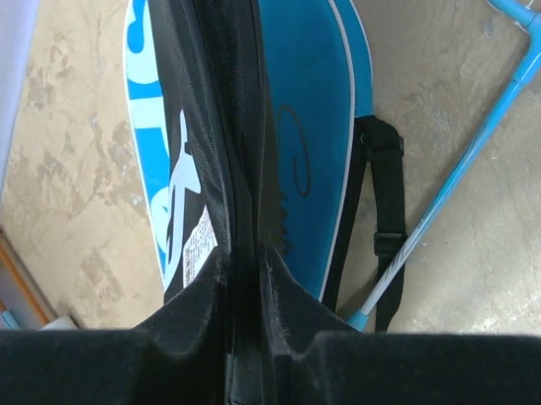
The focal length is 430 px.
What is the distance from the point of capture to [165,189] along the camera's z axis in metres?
0.43

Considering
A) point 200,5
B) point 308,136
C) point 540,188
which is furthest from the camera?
point 308,136

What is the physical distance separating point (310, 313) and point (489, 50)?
22.1 cm

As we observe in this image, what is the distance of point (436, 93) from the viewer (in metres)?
0.27

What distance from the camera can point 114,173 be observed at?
493mm

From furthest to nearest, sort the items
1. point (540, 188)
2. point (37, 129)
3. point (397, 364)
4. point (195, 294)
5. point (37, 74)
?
point (37, 129) → point (37, 74) → point (540, 188) → point (195, 294) → point (397, 364)

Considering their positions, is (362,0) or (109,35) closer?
(362,0)

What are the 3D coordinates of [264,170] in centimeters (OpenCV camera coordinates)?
(-0.2, -1.0, 13.7)

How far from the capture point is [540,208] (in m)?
0.25

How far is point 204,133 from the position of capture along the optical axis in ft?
0.46

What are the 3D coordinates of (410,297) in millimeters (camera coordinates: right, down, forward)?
(103, 70, 320)

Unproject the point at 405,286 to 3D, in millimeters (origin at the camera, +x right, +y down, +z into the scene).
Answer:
(99, 62, 320)

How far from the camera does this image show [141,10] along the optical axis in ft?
1.17

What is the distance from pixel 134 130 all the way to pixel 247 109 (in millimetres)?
324

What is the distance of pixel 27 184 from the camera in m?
0.64

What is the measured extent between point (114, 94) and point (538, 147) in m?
0.38

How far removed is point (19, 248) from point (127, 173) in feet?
1.34

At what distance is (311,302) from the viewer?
9.4 centimetres

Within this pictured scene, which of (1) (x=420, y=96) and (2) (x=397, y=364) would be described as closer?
(2) (x=397, y=364)

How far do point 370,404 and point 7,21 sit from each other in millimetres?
604

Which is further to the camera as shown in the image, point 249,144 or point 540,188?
point 540,188

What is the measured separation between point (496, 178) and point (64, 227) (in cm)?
56.3

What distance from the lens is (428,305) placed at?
1.030 feet
